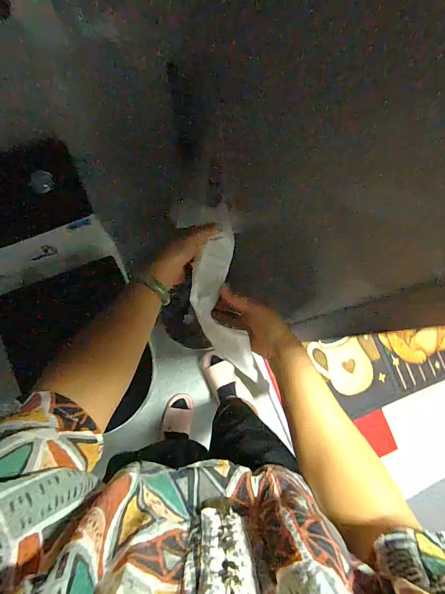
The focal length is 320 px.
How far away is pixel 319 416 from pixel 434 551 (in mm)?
157

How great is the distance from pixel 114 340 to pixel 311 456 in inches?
11.18

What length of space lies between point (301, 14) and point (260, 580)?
750 mm

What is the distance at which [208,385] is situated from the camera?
137.3cm

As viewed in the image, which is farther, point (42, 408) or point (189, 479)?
point (189, 479)

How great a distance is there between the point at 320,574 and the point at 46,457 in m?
0.214

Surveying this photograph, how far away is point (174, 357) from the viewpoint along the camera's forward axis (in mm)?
1356

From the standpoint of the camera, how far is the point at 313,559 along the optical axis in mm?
209

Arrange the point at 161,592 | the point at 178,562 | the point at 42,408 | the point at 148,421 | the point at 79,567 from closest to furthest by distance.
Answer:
the point at 79,567 → the point at 161,592 → the point at 178,562 → the point at 42,408 → the point at 148,421

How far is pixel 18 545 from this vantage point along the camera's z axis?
19.7cm

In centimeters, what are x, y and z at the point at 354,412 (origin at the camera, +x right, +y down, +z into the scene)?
(58.8, 51.3, 144.4)

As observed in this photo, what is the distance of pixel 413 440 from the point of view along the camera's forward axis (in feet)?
4.656

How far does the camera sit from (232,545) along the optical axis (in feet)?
0.812

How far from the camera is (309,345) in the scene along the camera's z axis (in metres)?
1.447

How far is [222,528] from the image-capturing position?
0.274m

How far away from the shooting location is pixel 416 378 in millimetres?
1505

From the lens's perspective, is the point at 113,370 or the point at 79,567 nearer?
the point at 79,567

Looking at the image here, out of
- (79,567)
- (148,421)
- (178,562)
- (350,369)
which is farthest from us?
(350,369)

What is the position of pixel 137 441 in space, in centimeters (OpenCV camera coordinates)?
(-31.6, 53.4, 120.2)

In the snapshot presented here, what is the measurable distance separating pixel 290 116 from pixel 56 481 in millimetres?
716

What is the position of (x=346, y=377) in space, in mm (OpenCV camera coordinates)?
(548, 355, 1436)

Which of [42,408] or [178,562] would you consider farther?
[42,408]

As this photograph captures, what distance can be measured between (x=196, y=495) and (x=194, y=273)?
289 millimetres
